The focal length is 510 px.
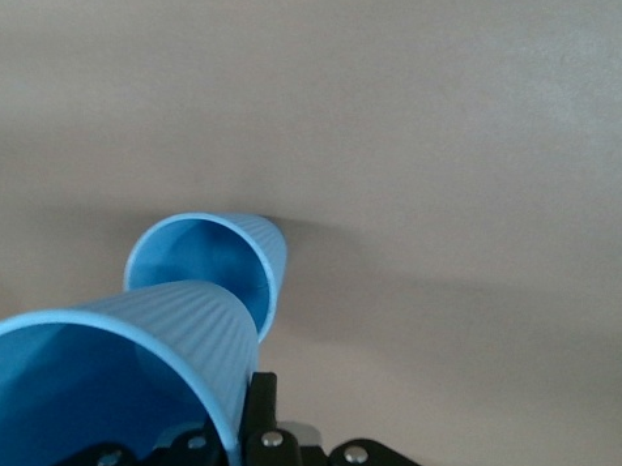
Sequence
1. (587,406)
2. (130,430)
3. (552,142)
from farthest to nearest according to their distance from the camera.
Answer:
(587,406), (552,142), (130,430)

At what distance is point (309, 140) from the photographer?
344 millimetres

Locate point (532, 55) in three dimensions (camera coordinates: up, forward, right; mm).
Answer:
(111, 318, 137)

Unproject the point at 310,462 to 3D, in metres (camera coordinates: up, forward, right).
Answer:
(-0.053, 0.117, 0.000)

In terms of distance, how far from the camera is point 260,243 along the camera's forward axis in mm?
279

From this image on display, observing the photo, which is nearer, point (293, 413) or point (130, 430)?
point (130, 430)

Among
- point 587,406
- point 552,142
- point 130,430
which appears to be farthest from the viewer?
point 587,406

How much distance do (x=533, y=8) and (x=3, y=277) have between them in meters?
0.424

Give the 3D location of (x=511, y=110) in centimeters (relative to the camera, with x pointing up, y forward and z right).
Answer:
(7.8, 32.5, 12.7)

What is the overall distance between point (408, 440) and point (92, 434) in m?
0.256

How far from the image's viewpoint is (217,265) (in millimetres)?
336

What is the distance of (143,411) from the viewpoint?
7.72 inches

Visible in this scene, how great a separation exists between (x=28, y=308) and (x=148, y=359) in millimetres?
236

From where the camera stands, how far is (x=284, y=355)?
0.368 meters

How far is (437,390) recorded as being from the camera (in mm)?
360

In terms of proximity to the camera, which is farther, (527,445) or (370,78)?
(527,445)

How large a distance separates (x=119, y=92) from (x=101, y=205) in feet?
0.275

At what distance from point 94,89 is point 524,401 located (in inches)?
14.57

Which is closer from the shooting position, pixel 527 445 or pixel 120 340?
pixel 120 340

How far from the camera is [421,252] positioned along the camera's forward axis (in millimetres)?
346

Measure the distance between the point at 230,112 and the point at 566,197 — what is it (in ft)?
0.745

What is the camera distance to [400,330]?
0.356 m

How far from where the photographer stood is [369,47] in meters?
0.329
